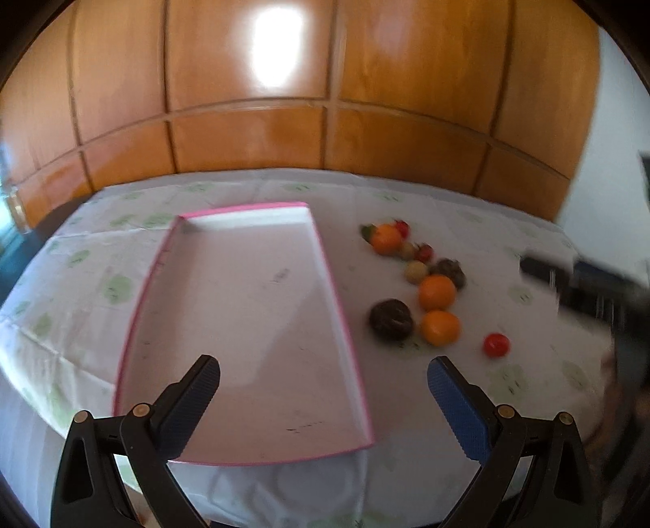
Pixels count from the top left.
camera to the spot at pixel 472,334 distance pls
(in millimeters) approximately 238 mm
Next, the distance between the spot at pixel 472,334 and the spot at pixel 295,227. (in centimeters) approximately 26.3 cm
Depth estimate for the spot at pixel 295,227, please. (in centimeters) approximately 33.7 cm
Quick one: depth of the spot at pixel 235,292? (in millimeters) approximately 249 mm
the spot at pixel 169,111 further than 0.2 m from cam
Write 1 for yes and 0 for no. 1
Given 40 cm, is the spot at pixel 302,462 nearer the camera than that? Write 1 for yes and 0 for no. 1
